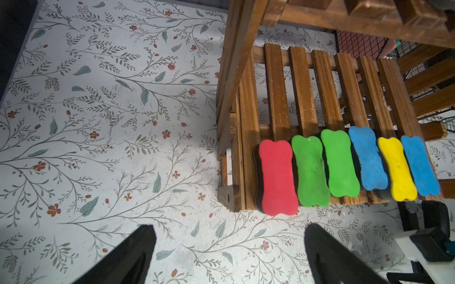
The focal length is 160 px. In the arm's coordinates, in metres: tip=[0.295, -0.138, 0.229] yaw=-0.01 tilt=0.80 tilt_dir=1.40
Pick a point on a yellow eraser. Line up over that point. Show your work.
Yellow eraser: pixel (403, 188)
Going straight down, the gripper lands at: (208, 208)
Gap right in the image ≈ 0.205 m
Gap up in the image ≈ 0.026 m
Image right, in the arm's axes = (cos(yaw), sin(yaw)) = (cos(-0.01), sin(-0.01)) = (1.000, -0.010)
Image up, in the arm's axes = (-sin(yaw), cos(yaw)) = (0.010, 1.000)
Move = gap right * image right + gap up * image up = 0.205 * (1.000, -0.010) + 0.026 * (0.010, 1.000) = (0.205, 0.024) m
Goal = tip + move = (0.295, -0.138) + (0.205, 0.024) = (0.500, -0.114) m
Length of the move = sqrt(0.205^2 + 0.024^2) = 0.206 m
Lined up before the move (within 0.02 m)? 0.206 >= 0.02, so no
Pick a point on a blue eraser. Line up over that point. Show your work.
Blue eraser: pixel (373, 175)
Going straight down, the gripper lands at: (208, 208)
Gap right in the image ≈ 0.172 m
Gap up in the image ≈ 0.039 m
Image right, in the arm's axes = (cos(yaw), sin(yaw)) = (cos(-0.01), sin(-0.01)) = (1.000, -0.010)
Image up, in the arm's axes = (-sin(yaw), cos(yaw)) = (0.010, 1.000)
Move = gap right * image right + gap up * image up = 0.172 * (1.000, -0.010) + 0.039 * (0.010, 1.000) = (0.172, 0.037) m
Goal = tip + move = (0.295, -0.138) + (0.172, 0.037) = (0.467, -0.101) m
Length of the move = sqrt(0.172^2 + 0.037^2) = 0.176 m
Lined up before the move (within 0.02 m)? 0.176 >= 0.02, so no
